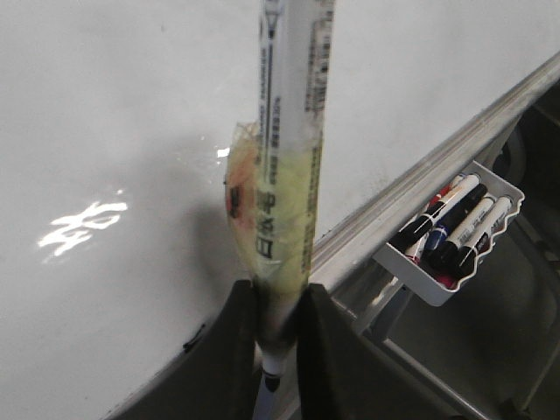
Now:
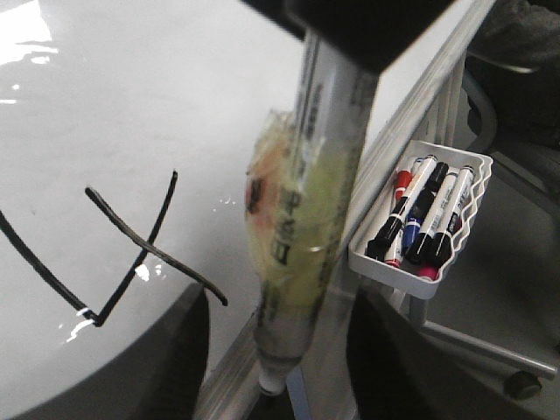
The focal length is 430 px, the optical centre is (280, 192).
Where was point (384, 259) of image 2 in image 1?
[405, 253]
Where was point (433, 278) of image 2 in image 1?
[448, 287]
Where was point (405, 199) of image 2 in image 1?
[441, 204]
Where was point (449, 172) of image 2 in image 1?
[486, 196]
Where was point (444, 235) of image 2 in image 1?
[470, 250]
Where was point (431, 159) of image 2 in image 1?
[476, 177]
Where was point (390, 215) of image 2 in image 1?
[423, 214]
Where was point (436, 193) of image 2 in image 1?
[469, 211]
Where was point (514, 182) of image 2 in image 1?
[518, 237]
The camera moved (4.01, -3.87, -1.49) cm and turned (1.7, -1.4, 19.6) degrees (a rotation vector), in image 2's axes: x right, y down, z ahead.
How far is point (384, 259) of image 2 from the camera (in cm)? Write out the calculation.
Match in image 1: (405, 253)
Lens distortion: small
Without the rotation = (405, 253) rotated by (-1.7, 1.4, -19.6) degrees = (432, 218)
Disparity in x = 432 − 384 = 48 px
Pixels from centre = 432 − 280 = 152 px
Depth = (focal length × move right − pixels from centre × move ahead) ÷ disparity = (430 × 4.01 − 152 × (-1.49)) ÷ 48 = (1724.3 − (-226.48)) ÷ 48 = 1950.78 ÷ 48 = 40.6 cm
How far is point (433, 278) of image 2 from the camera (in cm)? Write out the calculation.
Match in image 1: (448, 287)
Lens distortion: small
Without the rotation = (448, 287) rotated by (-1.7, 1.4, -19.6) degrees = (486, 236)
Disparity in x = 486 − 433 = 53 px
Pixels from centre = 486 − 280 = 206 px
Depth = (focal length × move right − pixels from centre × move ahead) ÷ disparity = (430 × 4.01 − 206 × (-1.49)) ÷ 53 = (1724.3 − (-306.94)) ÷ 53 = 2031.24 ÷ 53 = 38.3 cm
